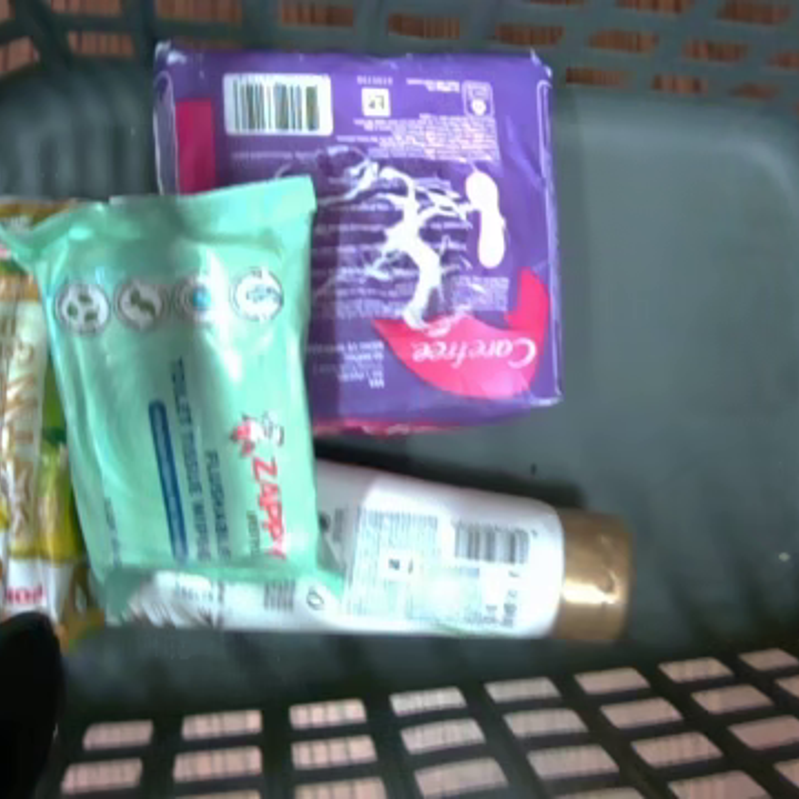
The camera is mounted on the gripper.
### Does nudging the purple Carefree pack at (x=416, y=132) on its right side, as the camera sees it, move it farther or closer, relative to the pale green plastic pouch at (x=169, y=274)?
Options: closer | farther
closer

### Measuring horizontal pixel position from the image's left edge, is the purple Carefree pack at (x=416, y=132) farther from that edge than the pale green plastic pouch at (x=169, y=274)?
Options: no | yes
yes

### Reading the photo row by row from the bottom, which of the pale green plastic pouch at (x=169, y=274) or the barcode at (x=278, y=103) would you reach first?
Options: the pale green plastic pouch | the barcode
the pale green plastic pouch

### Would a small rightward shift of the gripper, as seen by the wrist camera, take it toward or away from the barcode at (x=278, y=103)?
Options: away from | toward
away from

